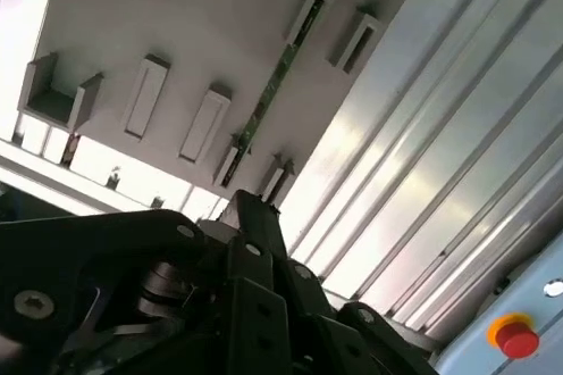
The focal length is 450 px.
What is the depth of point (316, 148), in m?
0.344
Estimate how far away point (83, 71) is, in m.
0.314
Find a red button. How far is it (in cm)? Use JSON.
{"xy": [519, 342], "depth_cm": 35.8}
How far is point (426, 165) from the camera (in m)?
0.347
